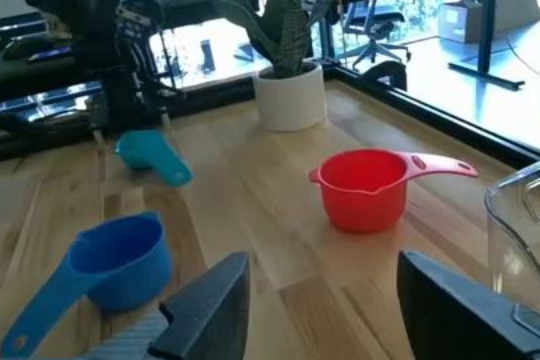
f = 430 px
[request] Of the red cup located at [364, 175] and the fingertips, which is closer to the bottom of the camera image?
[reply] The fingertips are nearer the bottom of the camera image than the red cup located at [364, 175].
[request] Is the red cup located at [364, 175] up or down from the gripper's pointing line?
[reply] To aim directly at the red cup located at [364, 175], the end effector must shift, in its own frame, down.
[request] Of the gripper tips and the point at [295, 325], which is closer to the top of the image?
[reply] The gripper tips are closer to the top edge than the point at [295, 325].
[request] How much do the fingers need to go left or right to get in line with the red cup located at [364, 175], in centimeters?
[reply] The sideways correction needed to align the end effector with the red cup located at [364, 175] is 6.1 cm right.
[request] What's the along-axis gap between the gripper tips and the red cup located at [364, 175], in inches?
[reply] Moving straight along its axis, the tool tip reaches the level of the red cup located at [364, 175] after 11.3 in.
